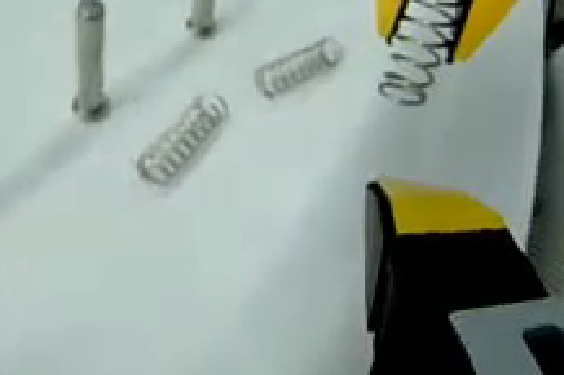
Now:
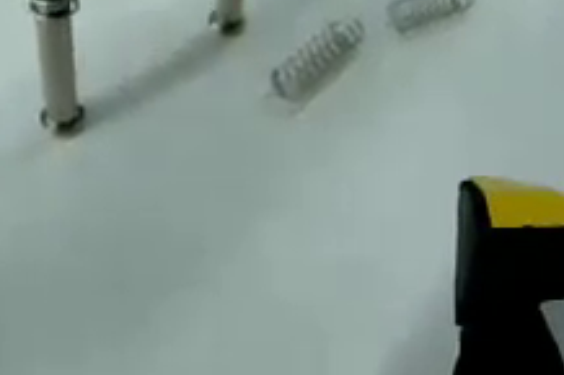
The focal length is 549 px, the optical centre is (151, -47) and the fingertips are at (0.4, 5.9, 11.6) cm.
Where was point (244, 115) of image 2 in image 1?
[115, 201]
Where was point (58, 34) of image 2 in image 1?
out of view
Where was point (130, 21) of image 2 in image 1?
out of view
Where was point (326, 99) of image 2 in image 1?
[198, 176]
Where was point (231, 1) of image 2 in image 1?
[91, 88]
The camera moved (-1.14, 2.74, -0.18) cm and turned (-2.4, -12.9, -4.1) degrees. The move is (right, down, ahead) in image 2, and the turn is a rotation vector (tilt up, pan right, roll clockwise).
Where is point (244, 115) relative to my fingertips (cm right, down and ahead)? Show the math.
In image 1: (115, 201)
Lens distortion: too large to triangulate
Depth ≈ 20.1 cm
Right of the camera ≈ 3.5 cm
Down from the camera ≈ 6.2 cm
Offset = (right, down, depth) - fingertips = (3.5, 6.2, 20.1) - (0.4, 5.9, 11.6) = (3.1, 0.3, 8.5) cm
Between the fingers? no
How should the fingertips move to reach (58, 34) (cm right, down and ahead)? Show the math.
In image 1: out of view, so can't triangulate
Depth ≈ 16.6 cm
Right of the camera = (x - centre x) · depth / focal length = (58 - 151) · 16.6 / 549 = -2.8 cm
Down from the camera = (y - centre y) · depth / focal length = (34 - (-47)) · 16.6 / 549 = 2.4 cm
Offset = (right, down, depth) - fingertips = (-2.8, 2.4, 16.6) - (0.4, 5.9, 11.6) = (-3.2, -3.5, 5.0) cm
Between the fingers? no
